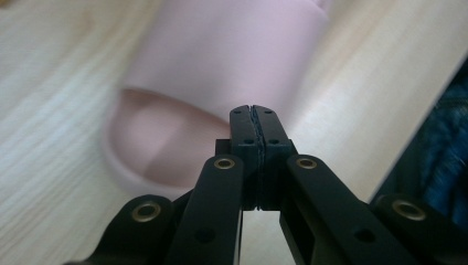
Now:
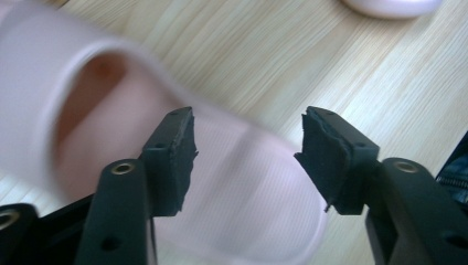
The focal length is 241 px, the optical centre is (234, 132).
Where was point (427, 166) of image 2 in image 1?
[439, 77]
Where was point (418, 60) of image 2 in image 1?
out of view
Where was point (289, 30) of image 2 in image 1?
out of view
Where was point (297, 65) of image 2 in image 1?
out of view
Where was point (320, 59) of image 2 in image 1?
out of view
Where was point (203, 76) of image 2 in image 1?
out of view
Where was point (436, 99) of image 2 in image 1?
[447, 23]
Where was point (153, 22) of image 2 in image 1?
out of view
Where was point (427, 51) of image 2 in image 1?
out of view
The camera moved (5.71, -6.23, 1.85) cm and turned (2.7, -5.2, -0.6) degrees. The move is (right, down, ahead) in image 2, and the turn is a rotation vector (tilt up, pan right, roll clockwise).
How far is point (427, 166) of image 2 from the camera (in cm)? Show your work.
Match in image 1: (439, 77)
Lens distortion: small
With the camera's turn undone = (439, 77) rotated by (-2.7, 5.2, 0.6) degrees = (478, 87)
Parallax in y = 87 − 166 = -79 px
Pixels from centre = 87 − 132 = -45 px
Depth = (focal length × move down − pixels from centre × move ahead) ÷ parallax = (241 × (-6.23) − (-45) × 1.85) ÷ (-79) = (-1501.43 − (-83.25)) ÷ (-79) = -1418.18 ÷ (-79) = 18.0 cm
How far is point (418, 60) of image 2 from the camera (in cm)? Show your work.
Match in image 1: out of view, so can't triangulate
Depth by eye ≈ 19.0 cm
